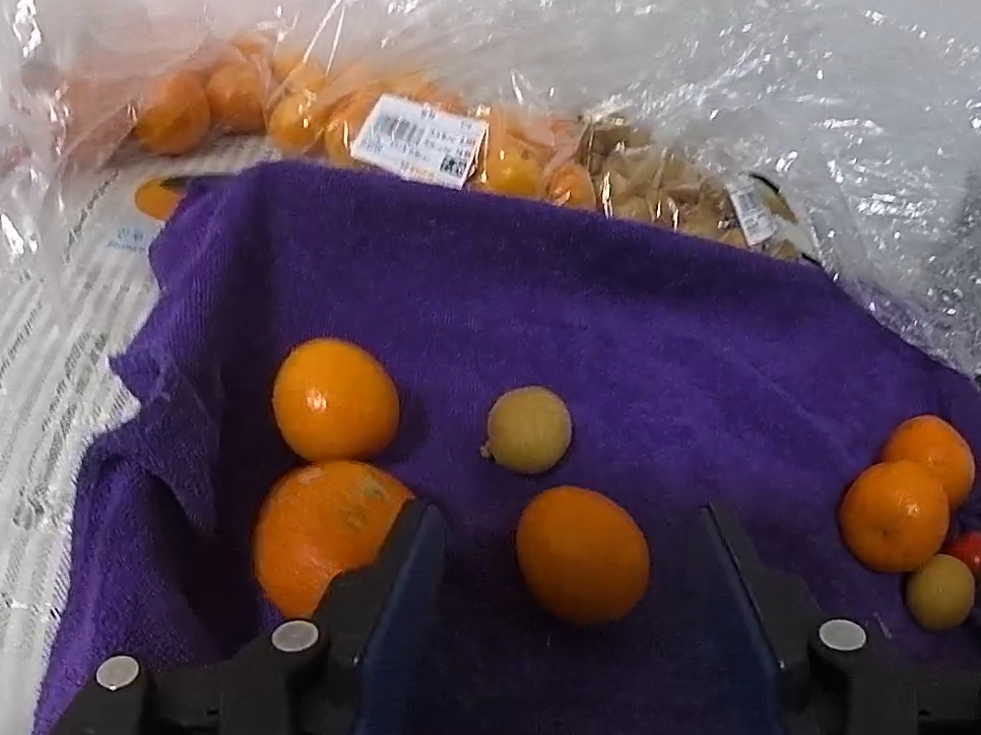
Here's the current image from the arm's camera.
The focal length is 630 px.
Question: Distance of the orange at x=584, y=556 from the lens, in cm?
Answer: 14.1

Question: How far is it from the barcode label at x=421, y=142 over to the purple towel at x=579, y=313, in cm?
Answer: 11.2

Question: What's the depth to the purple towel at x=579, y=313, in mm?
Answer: 249

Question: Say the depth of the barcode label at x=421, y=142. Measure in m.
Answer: 0.273

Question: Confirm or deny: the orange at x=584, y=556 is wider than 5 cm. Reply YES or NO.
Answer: NO

